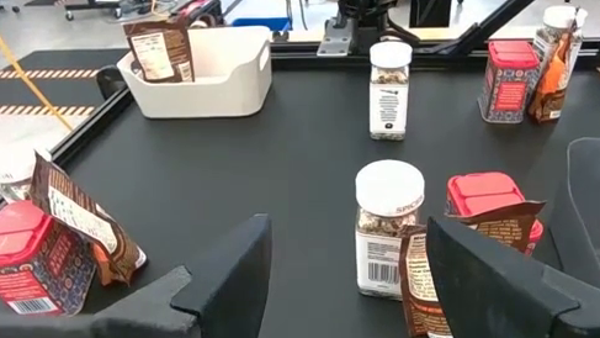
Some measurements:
If I widen the canvas only on the side opposite where the white lid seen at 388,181 lies relative to the gripper, do I extend the left or right edge? left
To grab the white lid, should the gripper head left or right in the camera's view? right
If a crop mistakenly cut the brown packet seen at 57,195 out of the photo, which half was kept, left or right? right
Swinging the camera right or left: which one points it more at the brown packet seen at 57,195? left
